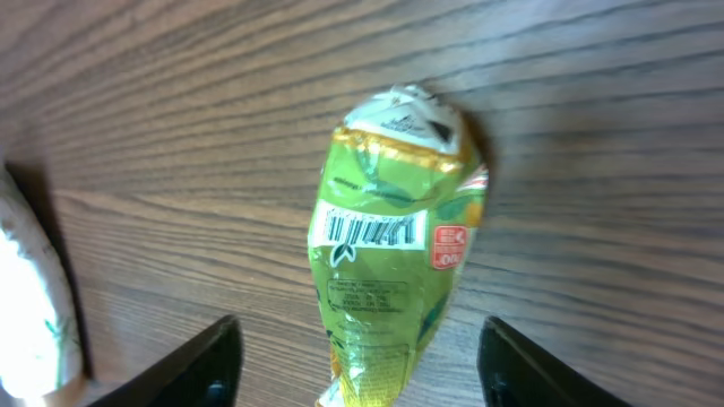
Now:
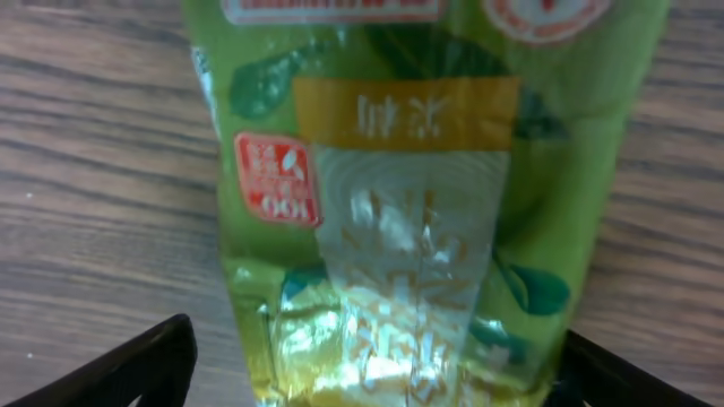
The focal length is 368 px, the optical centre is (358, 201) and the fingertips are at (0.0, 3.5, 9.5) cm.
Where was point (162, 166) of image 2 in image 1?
[307, 264]
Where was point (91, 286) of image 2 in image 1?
[274, 327]
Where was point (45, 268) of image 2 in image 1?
[255, 316]
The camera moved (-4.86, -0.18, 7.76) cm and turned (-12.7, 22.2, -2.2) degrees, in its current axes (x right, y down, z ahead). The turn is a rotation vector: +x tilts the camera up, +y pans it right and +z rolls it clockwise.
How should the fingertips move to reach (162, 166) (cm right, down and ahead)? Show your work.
Match in image 1: (307, 264)
Lens distortion: small, but there's too little parallax to triangulate reliably
Estimated depth ≈ 9.1 cm
Right of the camera = (x − centre x) × depth / focal length = (162 − 358) × 9.1 / 368 = -4.8 cm
Down from the camera = (y − centre y) × depth / focal length = (166 − 201) × 9.1 / 368 = -0.9 cm
Offset = (right, down, depth) − fingertips = (-4.8, -0.9, 9.1) − (0.0, 3.5, 9.5) = (-4.8, -4.4, -0.4) cm
Would closing now pinch that exact spot? no
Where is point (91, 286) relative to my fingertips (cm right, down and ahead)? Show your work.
Match in image 1: (274, 327)
Lens distortion: small
Without the rotation = (274, 327) rotated by (12.7, -22.2, 2.2) degrees = (105, 248)
Parallax in y = 248 − 286 = -38 px
Pixels from centre = 248 − 201 = 47 px
Depth = (focal length × move down − pixels from centre × move ahead) / parallax = (368 × (-0.18) − 47 × 7.76) / (-38) = (-66.24 − 364.72) / (-38) = -430.96 / (-38) = 11.3 cm
Right of the camera = (x − centre x) × depth / focal length = (91 − 358) × 11.3 / 368 = -8.2 cm
Down from the camera = (y − centre y) × depth / focal length = (286 − 201) × 11.3 / 368 = 2.6 cm
Offset = (right, down, depth) − fingertips = (-8.2, 2.6, 11.3) − (0.0, 3.5, 9.5) = (-8.2, -0.9, 1.8) cm
Would closing now pinch that exact spot? no
